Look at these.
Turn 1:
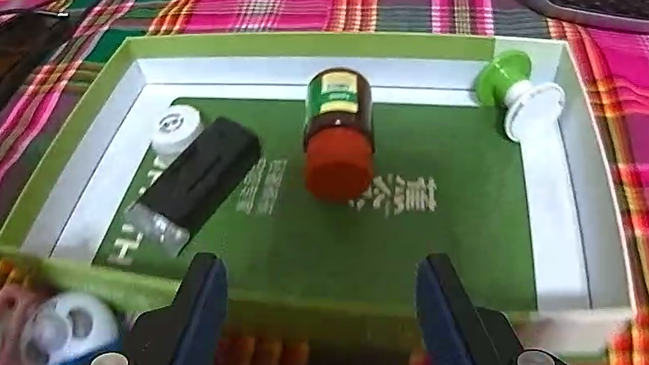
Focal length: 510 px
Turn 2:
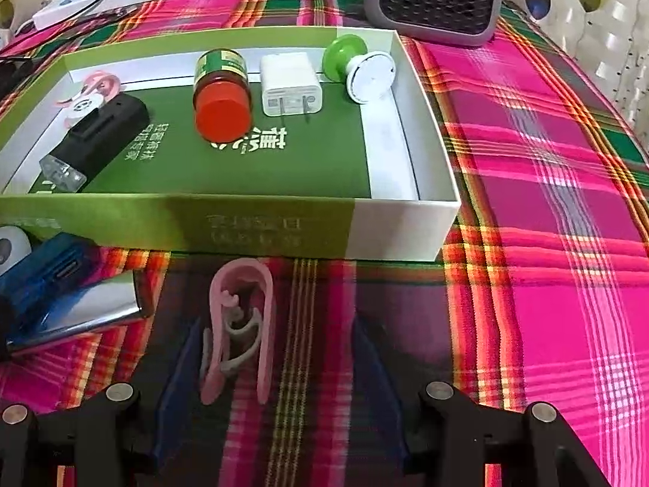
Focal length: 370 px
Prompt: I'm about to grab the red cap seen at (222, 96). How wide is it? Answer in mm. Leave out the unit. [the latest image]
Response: 27

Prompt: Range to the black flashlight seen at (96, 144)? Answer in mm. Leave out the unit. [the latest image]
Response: 174

